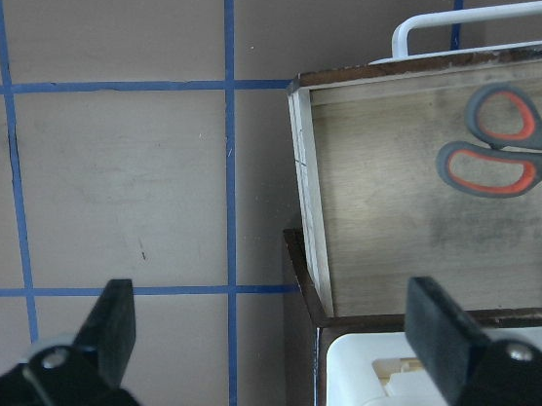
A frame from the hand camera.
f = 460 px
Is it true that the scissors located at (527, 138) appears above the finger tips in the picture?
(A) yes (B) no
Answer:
(A)
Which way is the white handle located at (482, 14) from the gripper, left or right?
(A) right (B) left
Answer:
(A)
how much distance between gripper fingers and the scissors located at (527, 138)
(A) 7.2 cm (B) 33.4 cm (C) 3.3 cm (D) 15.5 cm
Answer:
(B)
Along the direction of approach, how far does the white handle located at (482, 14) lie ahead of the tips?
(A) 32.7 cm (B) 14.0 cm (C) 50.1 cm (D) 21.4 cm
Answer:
(D)
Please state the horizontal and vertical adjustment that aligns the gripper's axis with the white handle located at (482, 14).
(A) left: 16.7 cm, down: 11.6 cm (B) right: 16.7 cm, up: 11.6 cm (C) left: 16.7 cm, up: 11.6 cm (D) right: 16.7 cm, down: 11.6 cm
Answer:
(B)
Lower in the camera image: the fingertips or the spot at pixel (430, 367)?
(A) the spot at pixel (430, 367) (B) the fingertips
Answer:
(A)
